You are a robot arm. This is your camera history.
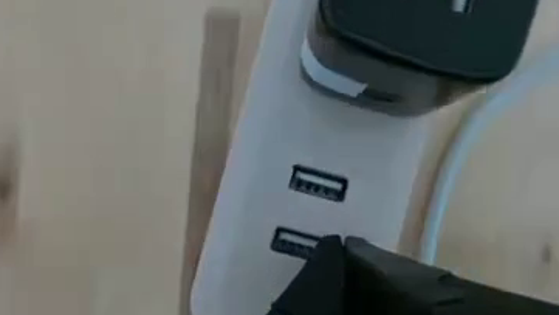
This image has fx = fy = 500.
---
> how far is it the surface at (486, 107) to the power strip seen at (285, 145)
~7.8 cm
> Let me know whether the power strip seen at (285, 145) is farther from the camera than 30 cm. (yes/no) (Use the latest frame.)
No
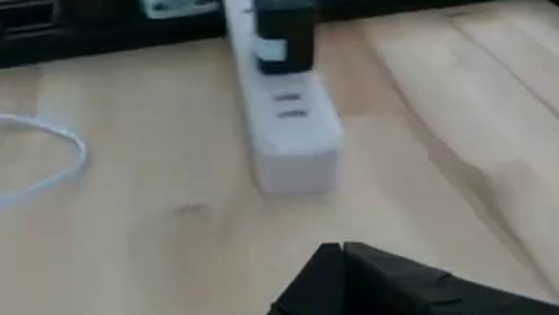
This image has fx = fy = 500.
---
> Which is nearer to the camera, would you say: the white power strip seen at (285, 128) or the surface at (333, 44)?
The white power strip seen at (285, 128)
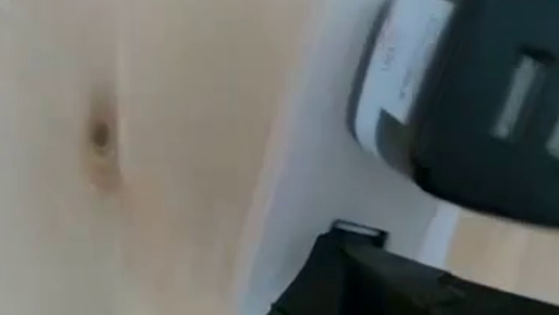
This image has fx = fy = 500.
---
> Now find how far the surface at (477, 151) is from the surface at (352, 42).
~3.6 cm
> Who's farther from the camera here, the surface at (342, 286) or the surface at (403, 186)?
The surface at (403, 186)
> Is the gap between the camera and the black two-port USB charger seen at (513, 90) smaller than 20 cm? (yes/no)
Yes
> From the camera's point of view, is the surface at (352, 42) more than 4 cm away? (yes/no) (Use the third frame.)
Yes
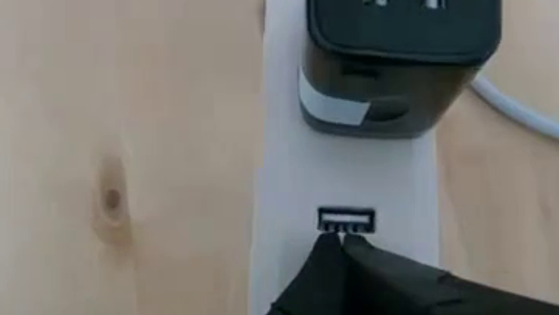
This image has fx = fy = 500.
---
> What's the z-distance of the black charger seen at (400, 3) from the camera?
~8.5 cm
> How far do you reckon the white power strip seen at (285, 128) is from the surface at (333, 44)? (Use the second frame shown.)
~17.2 cm
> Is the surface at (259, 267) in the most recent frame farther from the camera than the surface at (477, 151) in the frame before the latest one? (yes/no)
Yes
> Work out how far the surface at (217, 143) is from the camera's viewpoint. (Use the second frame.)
~30.0 cm
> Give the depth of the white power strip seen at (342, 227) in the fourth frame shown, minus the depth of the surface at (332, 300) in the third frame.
3.7 cm
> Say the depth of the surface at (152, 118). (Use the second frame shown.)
~31.9 cm
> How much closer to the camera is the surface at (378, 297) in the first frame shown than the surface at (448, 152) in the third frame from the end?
20.8 cm
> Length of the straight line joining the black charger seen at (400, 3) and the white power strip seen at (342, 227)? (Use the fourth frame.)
~5.0 cm
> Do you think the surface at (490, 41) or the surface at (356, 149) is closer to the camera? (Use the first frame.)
The surface at (490, 41)
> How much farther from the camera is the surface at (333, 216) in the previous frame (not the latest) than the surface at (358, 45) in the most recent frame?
2.9 cm
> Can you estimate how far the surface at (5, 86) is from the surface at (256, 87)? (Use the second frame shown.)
~19.3 cm
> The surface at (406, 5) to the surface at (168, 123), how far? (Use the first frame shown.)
~8.8 cm
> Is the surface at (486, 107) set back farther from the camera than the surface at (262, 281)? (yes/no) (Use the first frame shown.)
Yes
